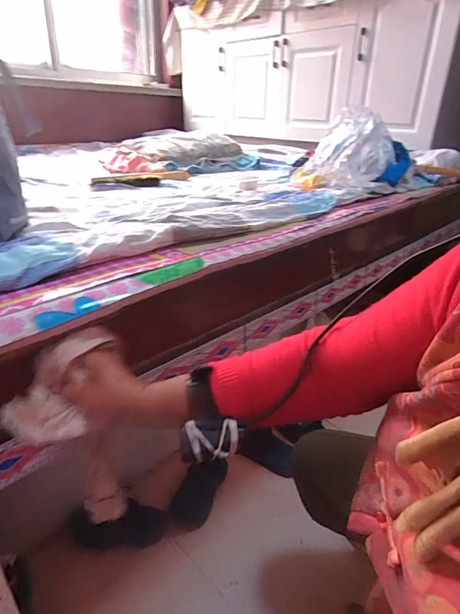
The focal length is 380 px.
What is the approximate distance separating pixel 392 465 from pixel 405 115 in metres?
1.66

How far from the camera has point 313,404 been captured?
0.42 meters

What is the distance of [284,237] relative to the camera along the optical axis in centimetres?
71.6

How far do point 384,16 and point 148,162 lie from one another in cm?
101.8

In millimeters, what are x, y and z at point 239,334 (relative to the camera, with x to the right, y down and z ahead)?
(17, 51, 721)

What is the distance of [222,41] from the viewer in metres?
2.14

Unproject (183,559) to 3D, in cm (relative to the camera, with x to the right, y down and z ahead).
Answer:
(-10.7, 57.9, 87.9)

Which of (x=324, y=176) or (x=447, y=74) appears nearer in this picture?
(x=324, y=176)

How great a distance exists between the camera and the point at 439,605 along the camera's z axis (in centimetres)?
23.5

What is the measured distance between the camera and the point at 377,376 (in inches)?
15.05

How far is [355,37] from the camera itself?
5.239 feet

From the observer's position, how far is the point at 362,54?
63.07 inches

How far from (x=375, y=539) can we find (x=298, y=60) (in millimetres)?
2050

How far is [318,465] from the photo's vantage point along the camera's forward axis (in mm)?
699

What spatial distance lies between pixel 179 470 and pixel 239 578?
30.0cm

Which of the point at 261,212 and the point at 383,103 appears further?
the point at 383,103

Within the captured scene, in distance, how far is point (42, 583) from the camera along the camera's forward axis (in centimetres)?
81.8

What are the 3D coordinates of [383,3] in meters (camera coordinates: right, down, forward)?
(0.593, -1.167, 1.476)

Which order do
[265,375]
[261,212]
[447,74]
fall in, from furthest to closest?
[447,74], [261,212], [265,375]

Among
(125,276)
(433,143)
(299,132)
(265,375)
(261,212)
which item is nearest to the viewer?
(265,375)

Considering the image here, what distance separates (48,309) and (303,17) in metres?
1.93

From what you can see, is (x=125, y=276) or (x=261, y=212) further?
(x=261, y=212)

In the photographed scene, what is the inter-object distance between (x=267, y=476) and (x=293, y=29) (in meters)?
1.93
